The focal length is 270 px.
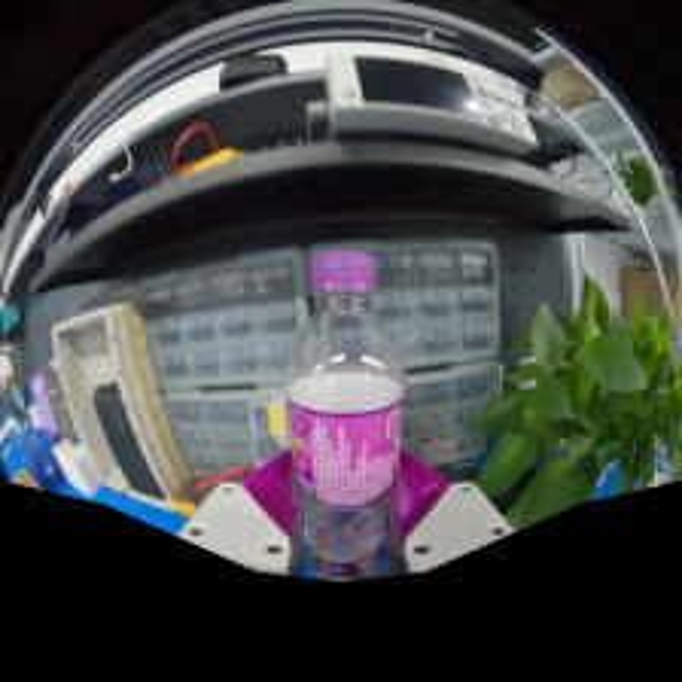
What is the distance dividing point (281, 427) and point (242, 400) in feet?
0.272

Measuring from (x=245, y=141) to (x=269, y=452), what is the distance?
57.2cm

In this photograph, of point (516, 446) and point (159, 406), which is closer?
point (516, 446)

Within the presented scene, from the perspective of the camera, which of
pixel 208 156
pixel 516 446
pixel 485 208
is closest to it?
pixel 516 446

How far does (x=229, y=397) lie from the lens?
14.49 inches

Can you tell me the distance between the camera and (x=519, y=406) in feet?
0.885

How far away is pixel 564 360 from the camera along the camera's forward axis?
0.234 meters

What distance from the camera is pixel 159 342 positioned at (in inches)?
13.80

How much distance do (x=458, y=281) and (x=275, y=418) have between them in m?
0.316

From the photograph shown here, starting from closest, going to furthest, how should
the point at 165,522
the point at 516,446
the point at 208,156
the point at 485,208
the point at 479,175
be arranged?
1. the point at 479,175
2. the point at 516,446
3. the point at 165,522
4. the point at 485,208
5. the point at 208,156

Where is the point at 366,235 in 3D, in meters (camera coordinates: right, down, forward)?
(0.048, -0.200, 0.485)

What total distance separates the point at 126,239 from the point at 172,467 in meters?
0.367

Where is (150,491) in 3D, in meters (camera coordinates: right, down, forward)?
(-0.337, 0.268, 0.312)

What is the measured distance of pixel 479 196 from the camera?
29.3cm

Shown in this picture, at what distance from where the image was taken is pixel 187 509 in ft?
0.977

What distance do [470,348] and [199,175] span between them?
1.347 ft

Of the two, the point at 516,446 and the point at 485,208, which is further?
the point at 485,208

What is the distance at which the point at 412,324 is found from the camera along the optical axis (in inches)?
14.19

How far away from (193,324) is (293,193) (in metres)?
0.231

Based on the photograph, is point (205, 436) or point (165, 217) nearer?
point (165, 217)

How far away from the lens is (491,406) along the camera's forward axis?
304mm

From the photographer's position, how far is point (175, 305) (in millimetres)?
340

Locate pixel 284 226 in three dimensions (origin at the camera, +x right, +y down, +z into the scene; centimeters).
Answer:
(-10.9, -21.6, 46.9)
